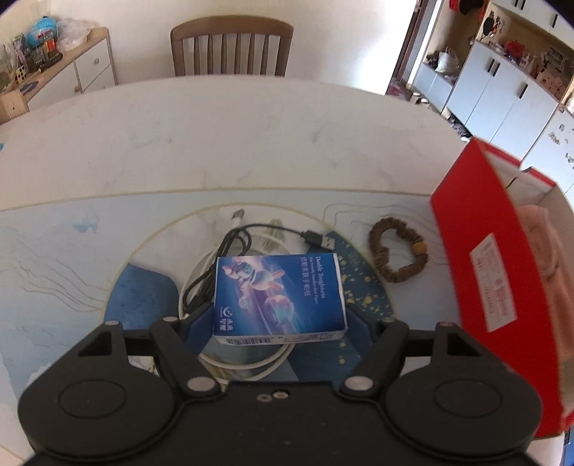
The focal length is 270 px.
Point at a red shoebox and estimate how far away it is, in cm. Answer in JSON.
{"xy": [501, 295], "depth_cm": 15.8}
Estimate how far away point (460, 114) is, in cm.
180.7
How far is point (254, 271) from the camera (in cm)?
14.3
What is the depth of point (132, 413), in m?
0.044
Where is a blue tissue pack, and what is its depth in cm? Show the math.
Position in the image: (269, 300)
Edge pixels: (214, 301), (343, 297)
Size in pixels = √((343 - 214)² + (301 - 297)²) = 129 px
Actual size ≈ 6.7 cm
Distance from the camera = focal length · actual size / size in pixels = 270 · 6.7 / 129 = 14.0 cm
